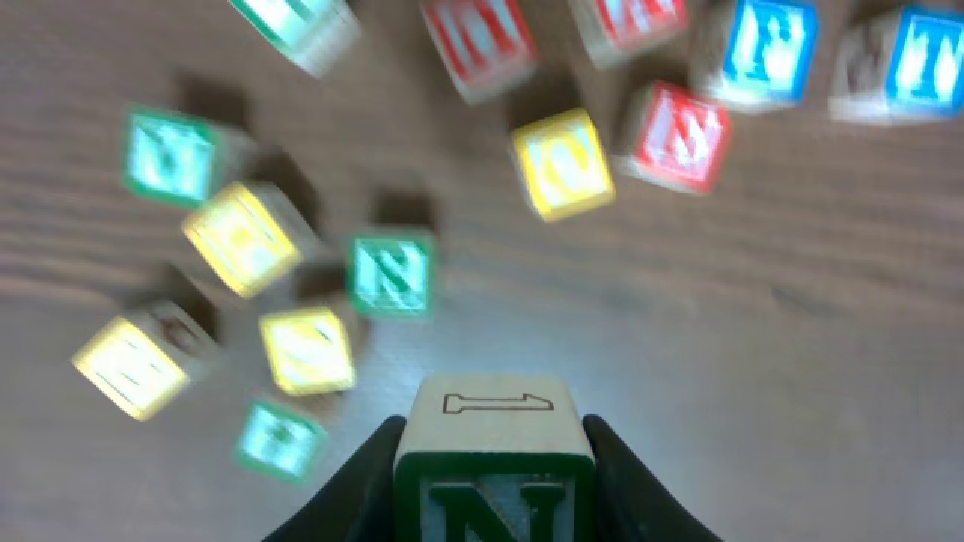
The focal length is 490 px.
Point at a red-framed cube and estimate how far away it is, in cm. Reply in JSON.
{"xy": [476, 27], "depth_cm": 17.3}
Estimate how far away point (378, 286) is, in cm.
18.9
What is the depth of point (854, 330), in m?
0.230
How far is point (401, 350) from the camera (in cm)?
22.6
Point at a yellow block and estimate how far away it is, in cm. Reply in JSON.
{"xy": [558, 143], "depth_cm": 18.1}
